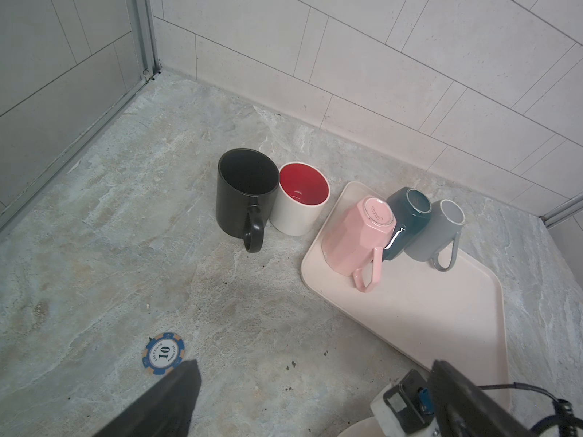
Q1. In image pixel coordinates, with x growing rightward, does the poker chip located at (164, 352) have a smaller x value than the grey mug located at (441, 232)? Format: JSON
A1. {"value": "yes"}

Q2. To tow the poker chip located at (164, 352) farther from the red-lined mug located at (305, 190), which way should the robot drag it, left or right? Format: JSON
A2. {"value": "left"}

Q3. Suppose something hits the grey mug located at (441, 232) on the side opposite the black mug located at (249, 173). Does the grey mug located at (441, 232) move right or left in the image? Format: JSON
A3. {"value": "left"}

